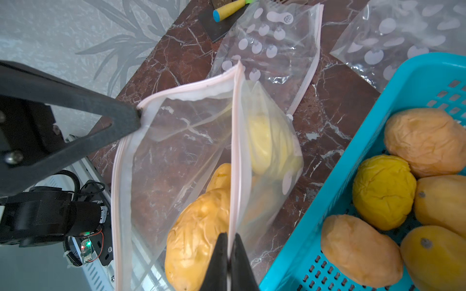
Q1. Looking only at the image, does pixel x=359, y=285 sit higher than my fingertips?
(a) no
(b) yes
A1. (a)

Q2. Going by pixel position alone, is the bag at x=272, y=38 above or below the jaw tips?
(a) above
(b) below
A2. (a)

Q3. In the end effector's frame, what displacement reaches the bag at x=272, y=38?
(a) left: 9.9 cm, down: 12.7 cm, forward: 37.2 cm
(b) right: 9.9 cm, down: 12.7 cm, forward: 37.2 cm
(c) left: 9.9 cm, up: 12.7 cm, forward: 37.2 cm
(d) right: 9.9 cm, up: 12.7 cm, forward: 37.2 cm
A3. (d)

